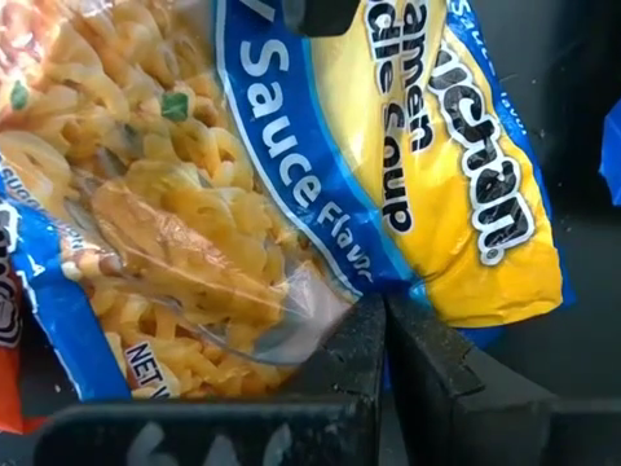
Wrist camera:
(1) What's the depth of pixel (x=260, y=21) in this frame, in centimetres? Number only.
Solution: 7.4
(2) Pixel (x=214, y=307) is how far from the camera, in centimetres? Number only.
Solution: 7.6
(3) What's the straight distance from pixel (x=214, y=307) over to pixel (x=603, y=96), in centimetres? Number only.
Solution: 12.4
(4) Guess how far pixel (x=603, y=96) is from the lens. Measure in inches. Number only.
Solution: 4.6
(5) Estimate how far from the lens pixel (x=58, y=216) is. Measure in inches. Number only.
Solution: 2.6
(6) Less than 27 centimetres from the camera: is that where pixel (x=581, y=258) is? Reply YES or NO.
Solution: YES.
